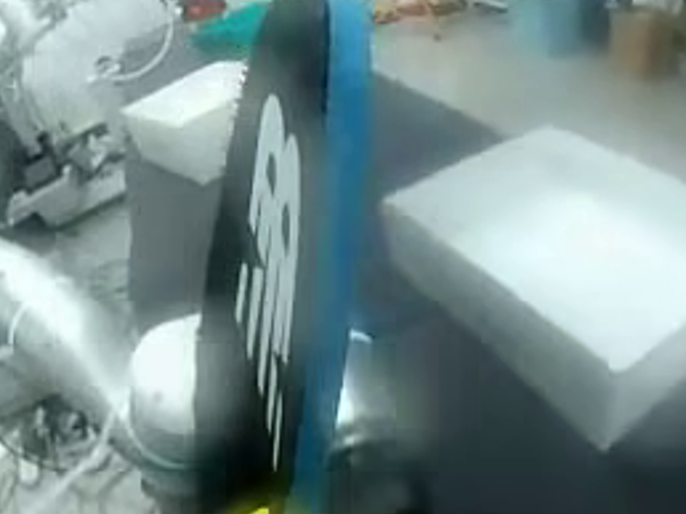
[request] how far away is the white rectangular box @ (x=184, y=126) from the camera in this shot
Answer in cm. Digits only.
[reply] 106.4
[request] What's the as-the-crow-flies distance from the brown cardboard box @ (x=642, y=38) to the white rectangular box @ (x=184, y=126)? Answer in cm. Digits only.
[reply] 276.7
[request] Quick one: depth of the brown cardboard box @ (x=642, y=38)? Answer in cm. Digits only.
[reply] 241.3
